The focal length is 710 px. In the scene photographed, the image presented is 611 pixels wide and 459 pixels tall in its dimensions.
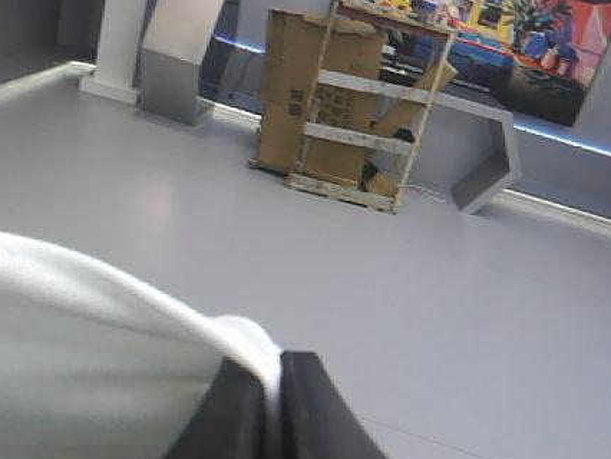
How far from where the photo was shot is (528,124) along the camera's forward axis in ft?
17.466

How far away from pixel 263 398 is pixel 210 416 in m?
0.011

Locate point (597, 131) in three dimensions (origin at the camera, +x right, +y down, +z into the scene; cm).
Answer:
(203.5, -69.1, 513.1)

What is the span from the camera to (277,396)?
0.351 feet

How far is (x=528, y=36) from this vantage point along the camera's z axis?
5156mm

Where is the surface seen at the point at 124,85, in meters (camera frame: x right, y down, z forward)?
(-1.446, -1.150, 5.556)

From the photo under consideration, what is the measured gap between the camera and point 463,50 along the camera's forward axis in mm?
5260

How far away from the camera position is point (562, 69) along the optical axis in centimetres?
517.1

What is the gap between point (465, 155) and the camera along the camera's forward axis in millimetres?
5206

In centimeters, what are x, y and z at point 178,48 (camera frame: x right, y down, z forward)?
(-93.7, -134.1, 516.5)

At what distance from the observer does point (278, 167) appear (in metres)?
4.849

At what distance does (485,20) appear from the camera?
5.182m

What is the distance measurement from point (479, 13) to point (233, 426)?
215.44 inches

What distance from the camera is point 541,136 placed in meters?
5.249
